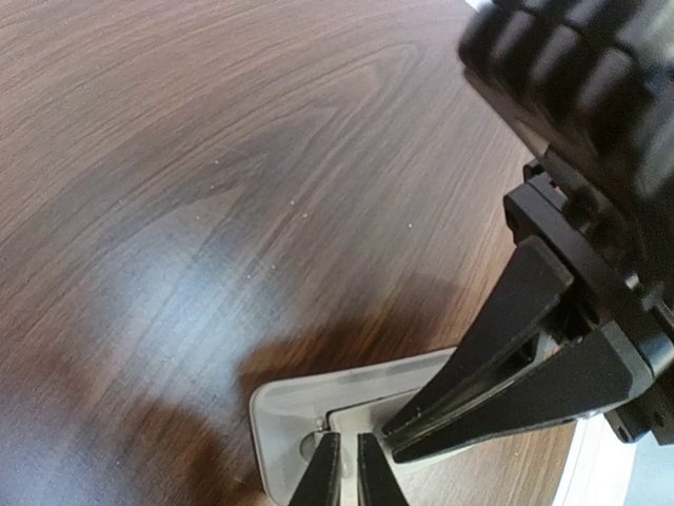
need distance the table near (212, 158) to the point at (259, 363)
3.6 inches
What's the depth to the point at (322, 213)?
6.6 inches
Which sits in front relative to the camera, the point at (219, 315) or the point at (560, 403)?
the point at (560, 403)
what depth is the table near (212, 158) at
5.9 inches
Tell me how far into the scene the point at (298, 266) sits, measured from the camera.
6.0 inches
How far is the point at (169, 119) from where the picture was taken?
5.7 inches
Distance between the point at (169, 119) and the point at (560, 403) please
7.4 inches
Say which is more distant from the camera: the point at (441, 274) or the point at (259, 363).
the point at (441, 274)
